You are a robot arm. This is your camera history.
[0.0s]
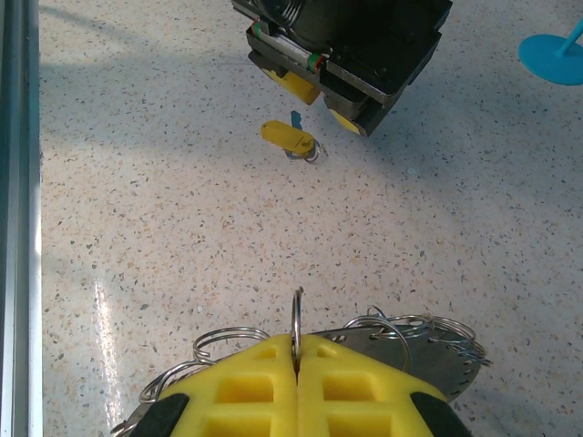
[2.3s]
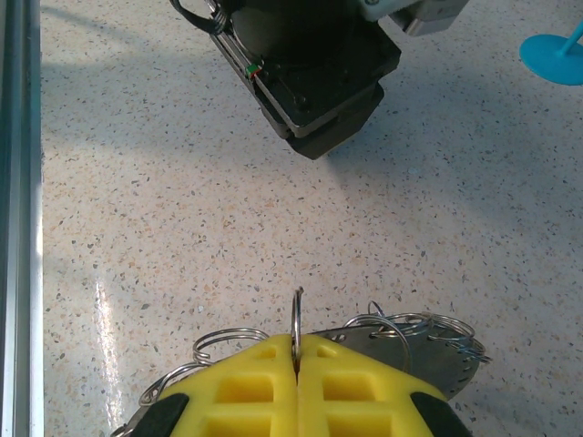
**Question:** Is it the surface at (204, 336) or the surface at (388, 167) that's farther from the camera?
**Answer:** surface at (388, 167)

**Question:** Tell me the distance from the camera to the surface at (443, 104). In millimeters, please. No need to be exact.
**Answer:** 324

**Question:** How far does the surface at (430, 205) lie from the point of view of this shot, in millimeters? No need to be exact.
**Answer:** 273

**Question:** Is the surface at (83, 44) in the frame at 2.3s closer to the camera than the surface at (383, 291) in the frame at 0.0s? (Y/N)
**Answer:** N

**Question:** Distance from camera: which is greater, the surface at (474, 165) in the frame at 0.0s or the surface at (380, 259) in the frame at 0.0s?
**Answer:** surface at (474, 165) in the frame at 0.0s

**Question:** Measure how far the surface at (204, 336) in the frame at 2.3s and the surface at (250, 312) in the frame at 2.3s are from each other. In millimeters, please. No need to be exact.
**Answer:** 32

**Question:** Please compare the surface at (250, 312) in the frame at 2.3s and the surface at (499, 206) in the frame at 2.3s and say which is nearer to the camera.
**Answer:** surface at (250, 312) in the frame at 2.3s

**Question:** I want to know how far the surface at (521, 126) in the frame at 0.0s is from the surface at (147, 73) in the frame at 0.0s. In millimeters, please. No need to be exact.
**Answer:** 345

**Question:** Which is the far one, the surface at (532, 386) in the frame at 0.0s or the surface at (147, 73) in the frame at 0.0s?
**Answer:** surface at (147, 73) in the frame at 0.0s

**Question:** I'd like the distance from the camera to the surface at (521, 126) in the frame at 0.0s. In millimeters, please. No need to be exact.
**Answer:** 314

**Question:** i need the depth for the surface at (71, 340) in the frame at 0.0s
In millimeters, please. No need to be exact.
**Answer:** 218

